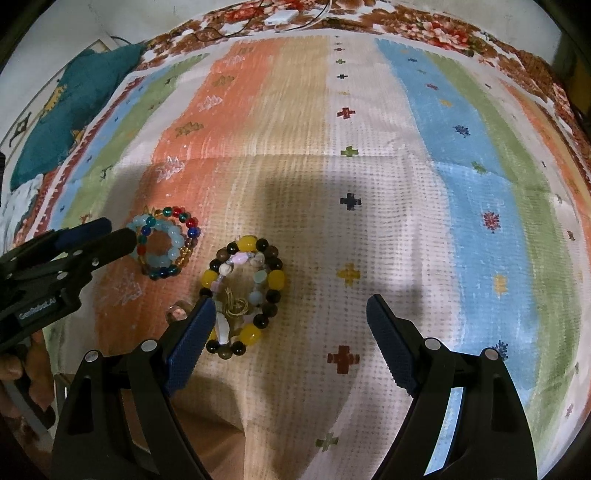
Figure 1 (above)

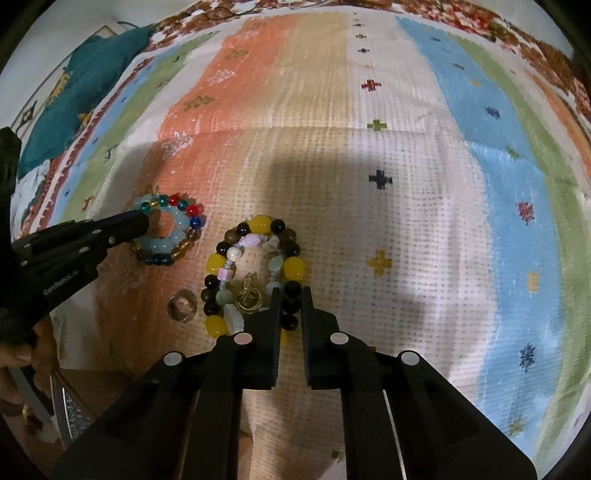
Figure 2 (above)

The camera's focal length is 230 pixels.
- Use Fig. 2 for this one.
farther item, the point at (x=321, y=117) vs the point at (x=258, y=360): The point at (x=321, y=117)
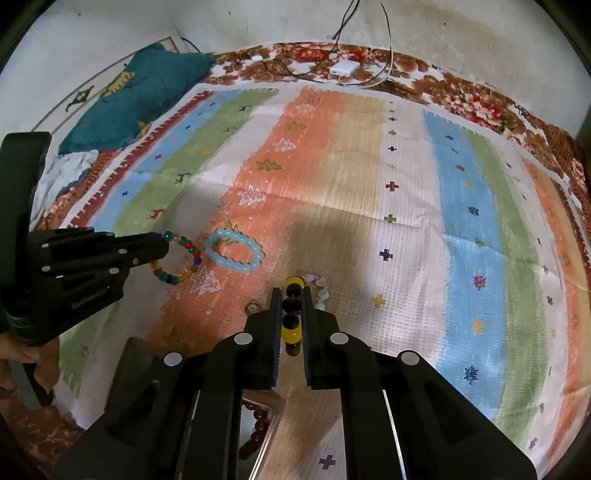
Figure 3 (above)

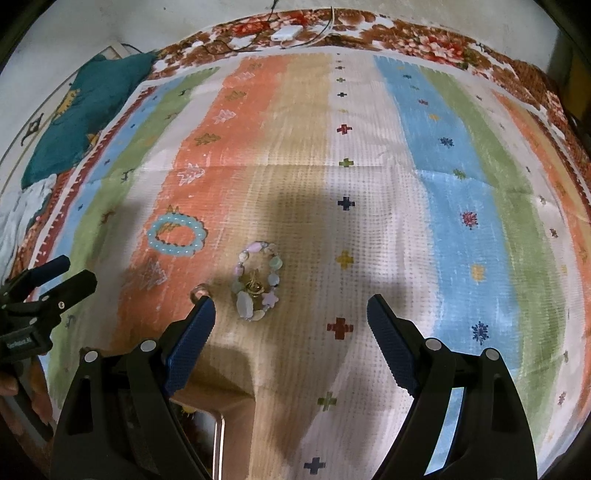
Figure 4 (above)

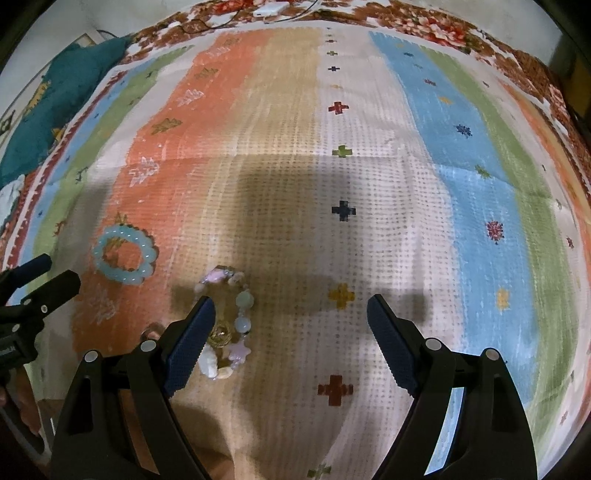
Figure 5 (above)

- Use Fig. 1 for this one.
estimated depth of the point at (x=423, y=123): 0.200 metres
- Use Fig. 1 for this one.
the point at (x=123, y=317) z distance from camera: 0.152 metres
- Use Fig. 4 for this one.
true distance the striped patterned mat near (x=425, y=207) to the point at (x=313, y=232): 0.116 metres
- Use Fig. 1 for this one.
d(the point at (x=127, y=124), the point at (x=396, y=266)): 0.469 metres
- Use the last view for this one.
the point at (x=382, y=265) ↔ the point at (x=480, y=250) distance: 0.090 metres
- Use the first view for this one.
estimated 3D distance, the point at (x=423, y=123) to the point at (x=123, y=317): 0.364 metres
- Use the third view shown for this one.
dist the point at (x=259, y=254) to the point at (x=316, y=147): 0.219 metres
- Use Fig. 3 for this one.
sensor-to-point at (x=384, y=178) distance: 0.317 metres
